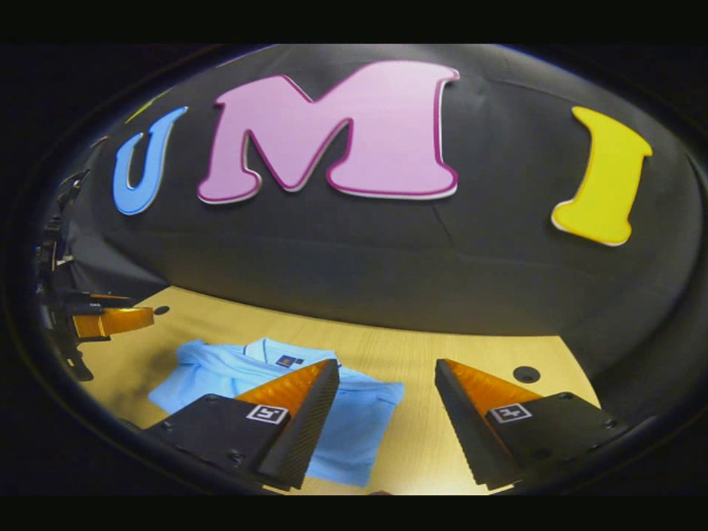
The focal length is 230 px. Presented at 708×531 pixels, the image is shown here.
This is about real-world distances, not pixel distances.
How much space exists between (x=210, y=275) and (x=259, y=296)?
0.571ft

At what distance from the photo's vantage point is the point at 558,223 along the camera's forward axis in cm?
22.0

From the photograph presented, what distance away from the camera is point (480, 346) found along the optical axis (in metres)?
0.383

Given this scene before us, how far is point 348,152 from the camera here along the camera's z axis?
254mm

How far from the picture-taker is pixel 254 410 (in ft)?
0.222

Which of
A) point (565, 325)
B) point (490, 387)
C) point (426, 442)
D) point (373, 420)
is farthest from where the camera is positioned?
point (565, 325)

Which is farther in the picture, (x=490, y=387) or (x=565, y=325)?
(x=565, y=325)

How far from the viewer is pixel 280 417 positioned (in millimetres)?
66

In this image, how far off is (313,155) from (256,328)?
42.6 centimetres

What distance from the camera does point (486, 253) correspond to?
29.3cm

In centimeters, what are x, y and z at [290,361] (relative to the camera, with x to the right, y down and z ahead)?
(-12.8, 20.1, 37.3)

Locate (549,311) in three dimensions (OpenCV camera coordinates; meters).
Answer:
(0.406, 0.101, 0.317)

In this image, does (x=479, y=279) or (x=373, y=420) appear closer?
(x=373, y=420)

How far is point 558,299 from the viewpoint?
0.965ft

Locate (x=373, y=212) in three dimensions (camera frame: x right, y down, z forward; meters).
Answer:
(0.025, -0.084, 0.301)

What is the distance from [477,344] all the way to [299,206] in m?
0.454

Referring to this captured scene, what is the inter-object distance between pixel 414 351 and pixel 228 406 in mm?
394

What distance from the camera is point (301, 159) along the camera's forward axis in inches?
10.64

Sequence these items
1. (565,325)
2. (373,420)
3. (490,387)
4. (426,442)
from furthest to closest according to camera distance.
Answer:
(565,325), (373,420), (426,442), (490,387)

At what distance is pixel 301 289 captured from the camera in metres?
0.441

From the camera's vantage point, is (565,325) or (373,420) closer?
(373,420)

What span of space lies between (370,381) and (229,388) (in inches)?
10.33

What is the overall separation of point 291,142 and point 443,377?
1.134 ft
